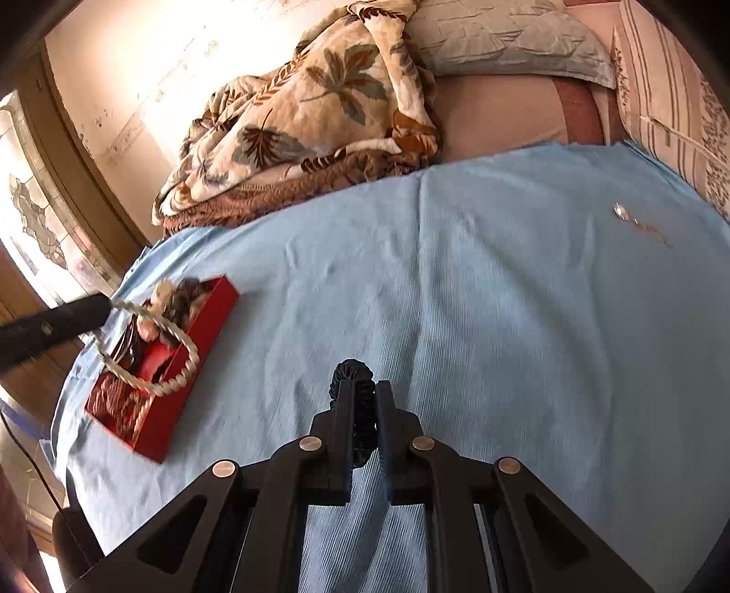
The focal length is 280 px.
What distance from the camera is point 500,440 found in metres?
0.129

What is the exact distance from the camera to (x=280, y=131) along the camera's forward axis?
0.385 meters

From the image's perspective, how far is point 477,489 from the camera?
0.203 ft

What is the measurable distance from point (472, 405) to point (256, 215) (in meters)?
0.542

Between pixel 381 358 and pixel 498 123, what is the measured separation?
44.7 cm

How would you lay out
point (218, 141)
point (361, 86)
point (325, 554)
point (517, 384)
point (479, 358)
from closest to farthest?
point (325, 554), point (517, 384), point (479, 358), point (361, 86), point (218, 141)

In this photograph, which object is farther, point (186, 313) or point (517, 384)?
point (186, 313)

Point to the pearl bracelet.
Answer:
(154, 351)

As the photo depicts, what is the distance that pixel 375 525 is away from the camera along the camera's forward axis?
0.120m

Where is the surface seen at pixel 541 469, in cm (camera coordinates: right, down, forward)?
(9.5, 8.1, 10.7)

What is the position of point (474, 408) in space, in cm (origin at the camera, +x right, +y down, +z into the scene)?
(6.7, 5.5, 14.8)

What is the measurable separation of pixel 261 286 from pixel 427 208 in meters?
0.223

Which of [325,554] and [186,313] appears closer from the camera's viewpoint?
[325,554]

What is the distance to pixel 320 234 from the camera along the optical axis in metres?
0.360

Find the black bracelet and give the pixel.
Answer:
[352, 371]

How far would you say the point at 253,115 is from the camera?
39.0 centimetres

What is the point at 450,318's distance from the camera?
0.199 metres

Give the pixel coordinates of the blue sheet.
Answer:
[502,296]

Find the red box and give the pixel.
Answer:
(201,346)

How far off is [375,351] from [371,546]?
13.5cm

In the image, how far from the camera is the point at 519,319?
17.3 centimetres

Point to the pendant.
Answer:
(628, 218)
